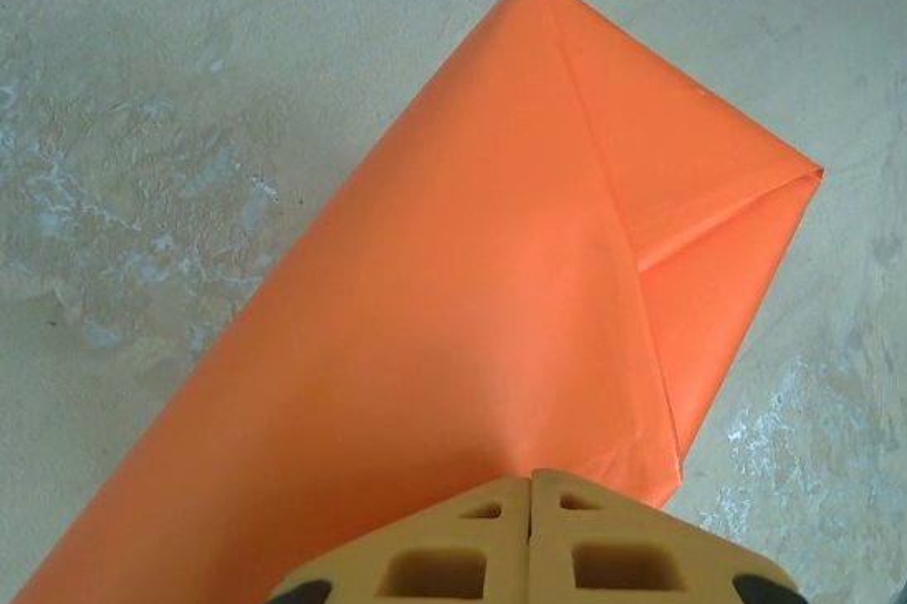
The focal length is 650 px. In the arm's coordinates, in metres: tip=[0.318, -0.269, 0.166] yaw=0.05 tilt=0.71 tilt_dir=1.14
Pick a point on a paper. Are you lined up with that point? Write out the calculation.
Paper: pixel (447, 287)
Spot straight below the gripper: (370, 423)
Error right in the image ≈ -0.012 m (measured in the arm's xy plane; from this camera angle, the point appears right of the landing spot)
Error up in the image ≈ 0.031 m
Image right, in the arm's axes = (cos(yaw), sin(yaw)) = (cos(0.05), sin(0.05)) = (0.999, 0.050)
Image up, in the arm's axes = (-sin(yaw), cos(yaw)) = (-0.050, 0.999)
Move = error right * image right + error up * image up = -0.012 * (0.999, 0.050) + 0.031 * (-0.050, 0.999) = (-0.014, 0.030) m
Target = tip + move = (0.318, -0.269) + (-0.014, 0.030) = (0.304, -0.239) m
Length of the move = sqrt((-0.014)^2 + 0.030^2) = 0.033 m
Lined up (within 0.02 m)? 0.033 >= 0.02, so no
